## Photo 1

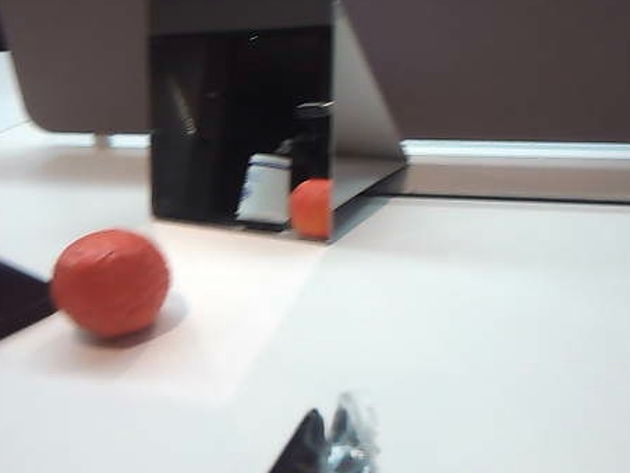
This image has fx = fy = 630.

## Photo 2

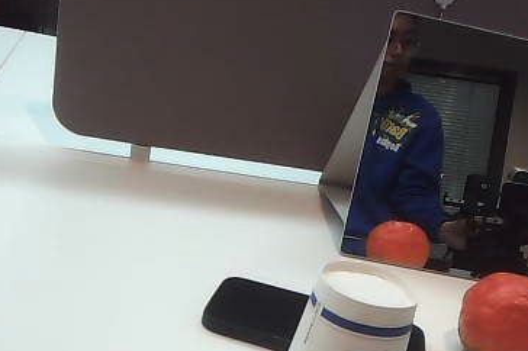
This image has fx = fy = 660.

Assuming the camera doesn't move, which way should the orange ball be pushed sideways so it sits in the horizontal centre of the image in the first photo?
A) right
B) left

A

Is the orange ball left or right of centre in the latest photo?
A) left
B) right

B

